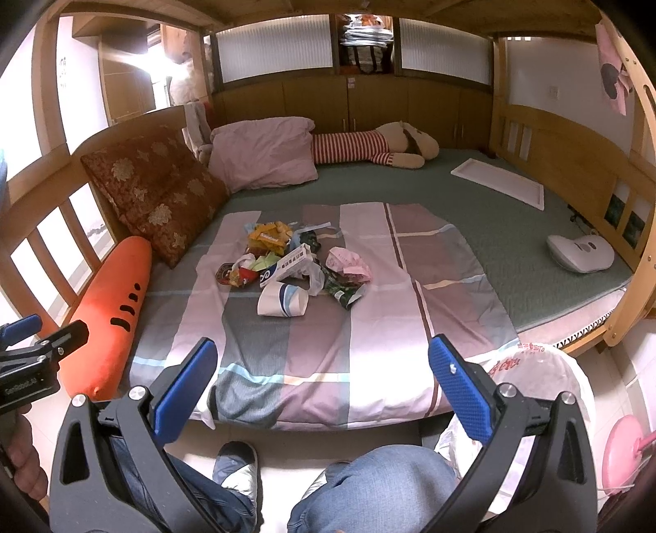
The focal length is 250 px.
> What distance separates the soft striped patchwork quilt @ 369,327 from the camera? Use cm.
46.2 cm
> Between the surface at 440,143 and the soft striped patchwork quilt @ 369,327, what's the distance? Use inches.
59.3 in
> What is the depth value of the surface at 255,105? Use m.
1.261 m
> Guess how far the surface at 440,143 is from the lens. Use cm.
142.3 cm
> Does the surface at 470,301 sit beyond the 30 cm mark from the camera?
yes
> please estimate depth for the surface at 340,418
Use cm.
36.7 cm
